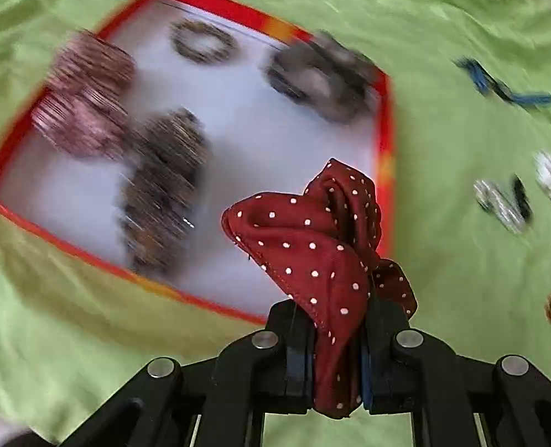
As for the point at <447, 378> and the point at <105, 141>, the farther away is the point at <105, 141>.
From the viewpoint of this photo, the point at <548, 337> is 0.260 m away.
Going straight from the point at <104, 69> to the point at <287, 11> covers 0.251 m.
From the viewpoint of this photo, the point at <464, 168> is 0.327 m away.
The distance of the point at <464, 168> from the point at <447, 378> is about 0.326 m.
